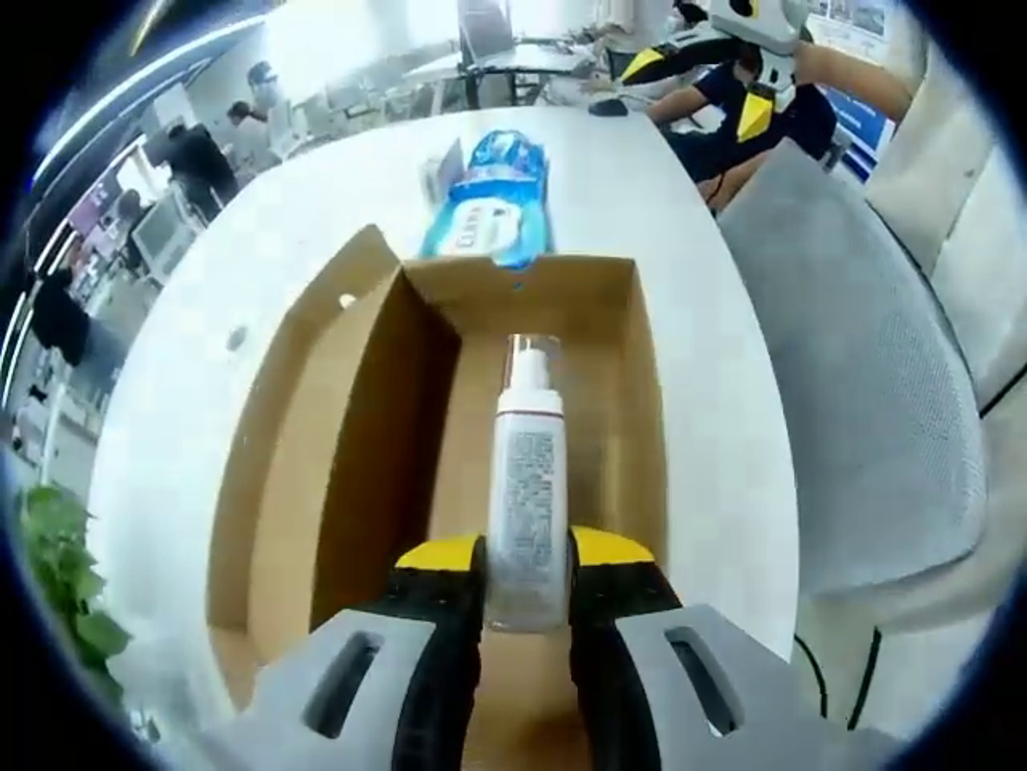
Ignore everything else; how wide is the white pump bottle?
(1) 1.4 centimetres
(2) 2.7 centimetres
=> (2)
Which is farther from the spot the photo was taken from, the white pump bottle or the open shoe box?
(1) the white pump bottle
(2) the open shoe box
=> (2)
